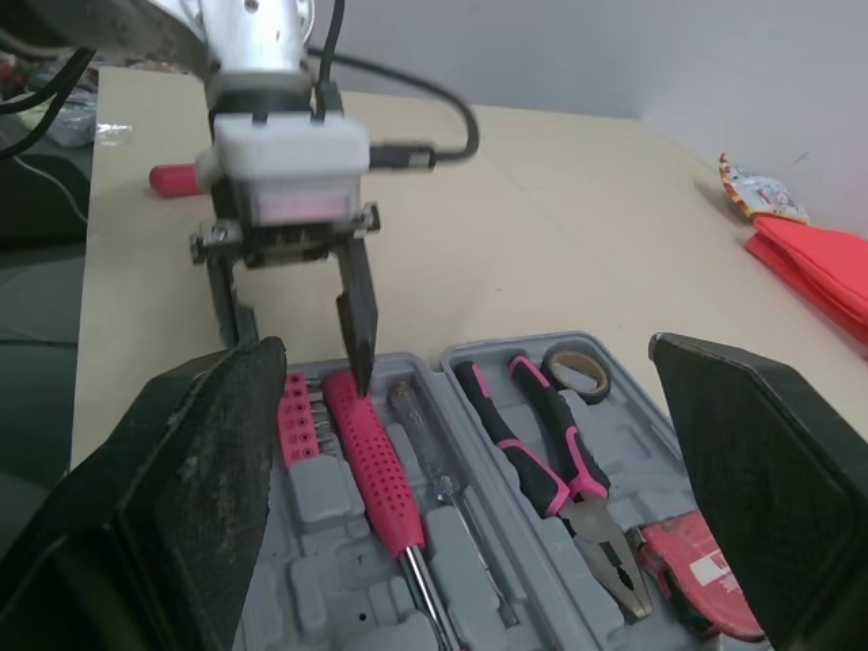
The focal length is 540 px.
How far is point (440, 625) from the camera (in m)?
0.20
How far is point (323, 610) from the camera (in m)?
0.19
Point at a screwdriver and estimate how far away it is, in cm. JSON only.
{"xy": [384, 487], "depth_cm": 23.3}
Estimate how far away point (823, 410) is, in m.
0.06
